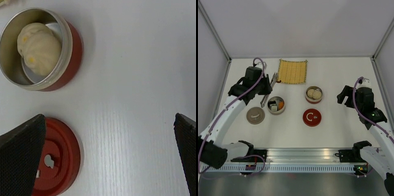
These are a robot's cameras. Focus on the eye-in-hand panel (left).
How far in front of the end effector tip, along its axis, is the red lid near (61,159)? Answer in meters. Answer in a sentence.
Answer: Moving straight along its axis, the tool tip reaches the level of the red lid near (61,159) after 0.056 m.
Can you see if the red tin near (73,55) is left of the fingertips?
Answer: yes
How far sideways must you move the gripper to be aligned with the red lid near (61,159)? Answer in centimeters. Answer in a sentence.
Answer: Seen from the wrist camera, the red lid near (61,159) is offset from the fingertips by 6.8 cm left.
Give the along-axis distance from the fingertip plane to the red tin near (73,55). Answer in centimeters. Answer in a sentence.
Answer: The axial distance from the jaws to the red tin near (73,55) is 15.9 cm.
